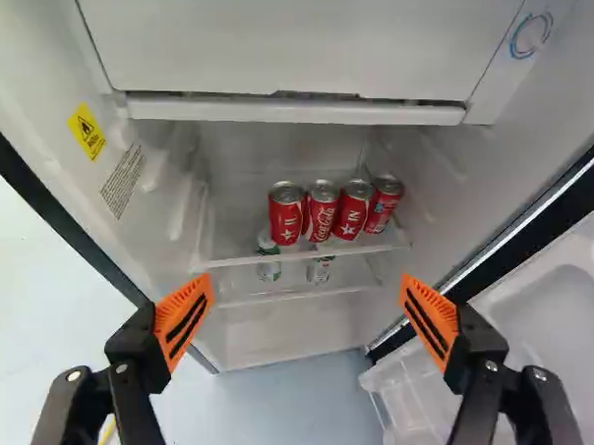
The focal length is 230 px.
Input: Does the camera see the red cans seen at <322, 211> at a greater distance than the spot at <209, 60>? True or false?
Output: True
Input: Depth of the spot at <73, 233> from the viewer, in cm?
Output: Approx. 18.7 centimetres
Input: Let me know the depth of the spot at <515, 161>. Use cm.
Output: Approx. 24.6 centimetres
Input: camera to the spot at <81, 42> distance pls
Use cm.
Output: Approx. 16.3 centimetres
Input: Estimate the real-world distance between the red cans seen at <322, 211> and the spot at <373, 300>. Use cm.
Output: Approx. 35.8 centimetres
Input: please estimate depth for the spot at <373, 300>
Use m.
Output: Approx. 0.601 metres
